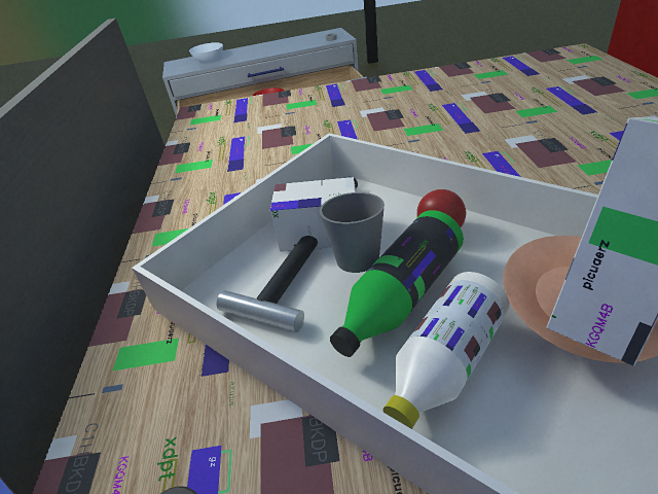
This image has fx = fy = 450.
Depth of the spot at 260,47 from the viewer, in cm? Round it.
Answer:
208cm
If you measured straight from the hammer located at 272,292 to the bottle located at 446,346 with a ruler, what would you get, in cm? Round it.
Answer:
23cm
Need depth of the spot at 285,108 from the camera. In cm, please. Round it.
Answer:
108cm
